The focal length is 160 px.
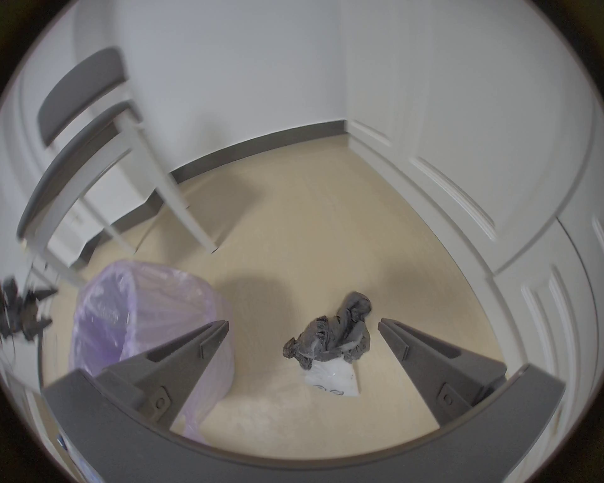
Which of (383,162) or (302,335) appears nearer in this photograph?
(302,335)

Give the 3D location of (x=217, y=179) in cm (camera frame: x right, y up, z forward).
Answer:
(-43.7, 32.7, 75.8)

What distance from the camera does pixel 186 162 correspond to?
783 mm

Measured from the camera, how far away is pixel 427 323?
0.850 ft

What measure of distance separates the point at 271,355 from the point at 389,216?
1.509 ft

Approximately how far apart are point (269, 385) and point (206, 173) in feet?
3.389

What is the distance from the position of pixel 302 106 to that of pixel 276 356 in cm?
104.2

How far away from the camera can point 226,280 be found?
395 millimetres

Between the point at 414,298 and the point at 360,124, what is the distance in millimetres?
643

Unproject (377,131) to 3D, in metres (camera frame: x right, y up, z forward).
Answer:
(0.260, 0.379, 0.464)

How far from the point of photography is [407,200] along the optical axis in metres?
0.455

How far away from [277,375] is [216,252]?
368 millimetres

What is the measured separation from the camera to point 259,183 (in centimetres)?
65.0

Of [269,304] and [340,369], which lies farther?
[269,304]

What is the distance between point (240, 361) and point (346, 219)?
1.437 feet

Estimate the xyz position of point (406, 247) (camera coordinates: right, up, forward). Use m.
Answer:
(0.267, -0.014, 0.370)

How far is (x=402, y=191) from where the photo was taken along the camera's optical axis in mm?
466

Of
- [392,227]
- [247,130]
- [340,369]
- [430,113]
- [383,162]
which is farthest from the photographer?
[247,130]

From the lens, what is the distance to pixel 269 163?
2.471ft

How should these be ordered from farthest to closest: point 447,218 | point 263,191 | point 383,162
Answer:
point 263,191, point 383,162, point 447,218

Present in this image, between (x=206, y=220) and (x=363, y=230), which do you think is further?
(x=206, y=220)

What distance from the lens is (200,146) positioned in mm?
745

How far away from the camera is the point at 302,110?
73.0 cm
